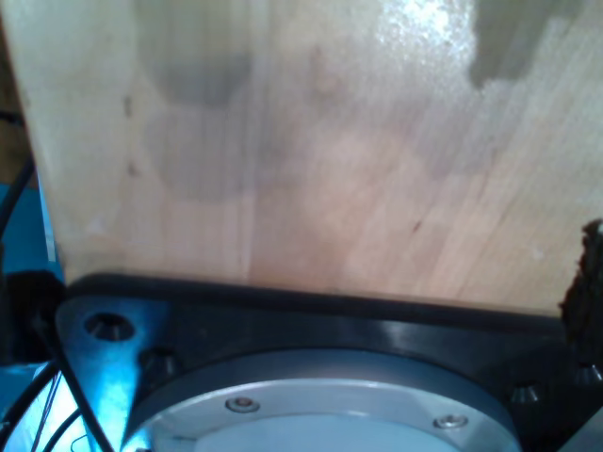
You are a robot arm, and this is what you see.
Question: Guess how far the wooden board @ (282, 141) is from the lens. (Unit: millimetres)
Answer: Approximately 106 mm.

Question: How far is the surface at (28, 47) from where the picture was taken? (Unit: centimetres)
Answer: Approximately 9.4 cm.

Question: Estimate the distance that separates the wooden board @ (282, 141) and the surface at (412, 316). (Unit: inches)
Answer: Approximately 2.2 in.

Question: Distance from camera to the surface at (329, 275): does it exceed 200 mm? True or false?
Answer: False.

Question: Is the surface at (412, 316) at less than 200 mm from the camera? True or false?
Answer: True.

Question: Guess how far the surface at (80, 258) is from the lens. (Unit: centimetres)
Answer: Approximately 12.9 cm.

